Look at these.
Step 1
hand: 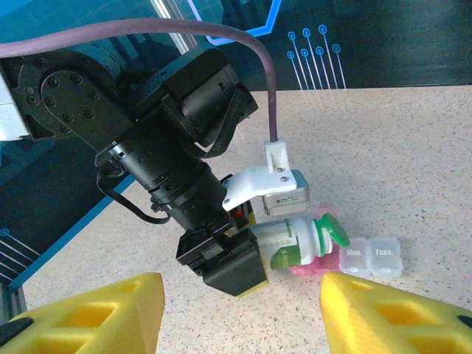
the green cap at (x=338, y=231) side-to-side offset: right 10.0 centimetres
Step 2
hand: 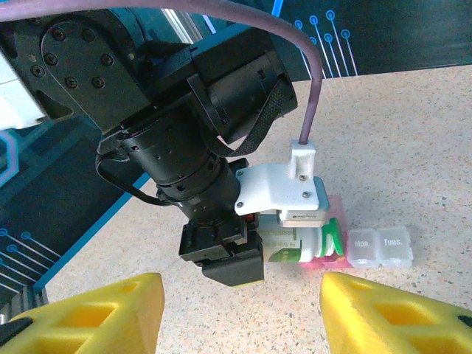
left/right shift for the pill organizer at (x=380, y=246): right 14.1 centimetres
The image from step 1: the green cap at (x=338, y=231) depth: 28.8 centimetres
